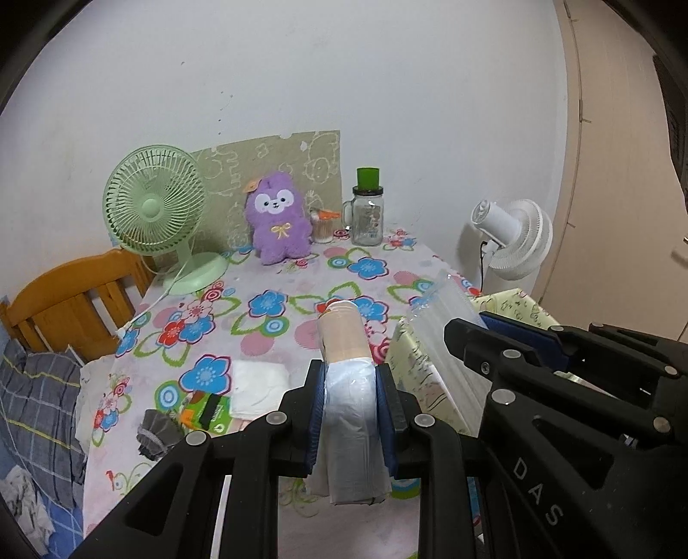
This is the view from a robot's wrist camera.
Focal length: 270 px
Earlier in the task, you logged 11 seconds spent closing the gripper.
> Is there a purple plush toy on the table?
Yes
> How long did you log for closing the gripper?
11 seconds
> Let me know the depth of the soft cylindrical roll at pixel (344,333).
12.5 cm, roughly.
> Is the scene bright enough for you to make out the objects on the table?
Yes, it is well lit
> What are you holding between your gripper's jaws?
A roll-shaped item in whitish wrapping
